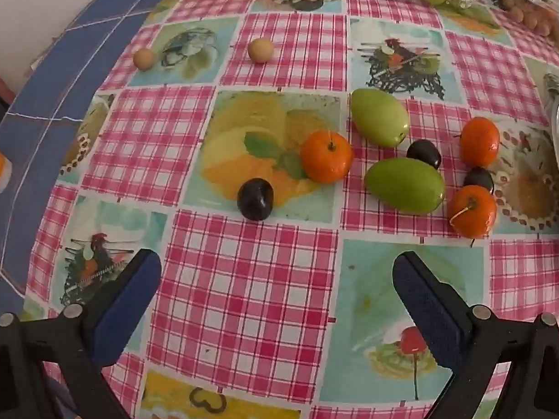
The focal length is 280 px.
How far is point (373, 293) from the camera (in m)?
0.164
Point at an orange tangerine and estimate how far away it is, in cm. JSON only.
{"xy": [325, 156], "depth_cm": 18.4}
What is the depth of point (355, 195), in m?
0.198
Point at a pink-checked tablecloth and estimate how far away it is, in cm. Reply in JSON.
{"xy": [252, 286], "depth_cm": 17.7}
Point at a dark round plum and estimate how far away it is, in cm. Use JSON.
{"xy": [255, 198], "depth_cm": 18.2}
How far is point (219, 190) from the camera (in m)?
0.213
